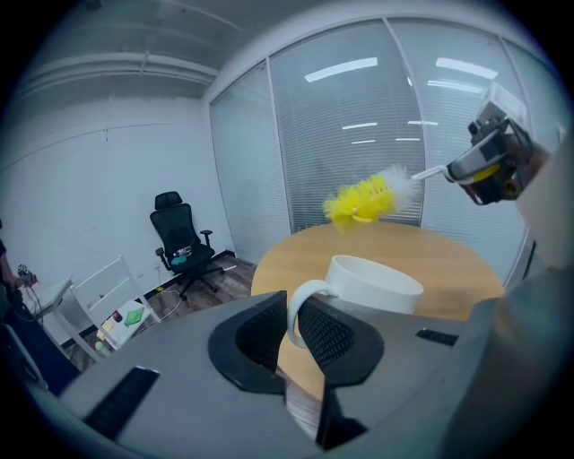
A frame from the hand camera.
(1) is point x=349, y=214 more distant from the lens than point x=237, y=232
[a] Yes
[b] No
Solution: [b] No
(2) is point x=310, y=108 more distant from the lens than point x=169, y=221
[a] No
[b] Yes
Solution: [a] No
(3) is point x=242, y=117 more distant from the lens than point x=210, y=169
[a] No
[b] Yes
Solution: [a] No
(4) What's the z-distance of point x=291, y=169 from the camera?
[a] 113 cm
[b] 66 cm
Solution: [a] 113 cm
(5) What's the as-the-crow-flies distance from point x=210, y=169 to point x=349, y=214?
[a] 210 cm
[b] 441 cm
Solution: [a] 210 cm
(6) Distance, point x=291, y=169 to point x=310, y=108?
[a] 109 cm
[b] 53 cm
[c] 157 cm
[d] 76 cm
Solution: [b] 53 cm
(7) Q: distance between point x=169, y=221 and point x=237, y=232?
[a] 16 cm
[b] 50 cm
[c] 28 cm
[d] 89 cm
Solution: [d] 89 cm
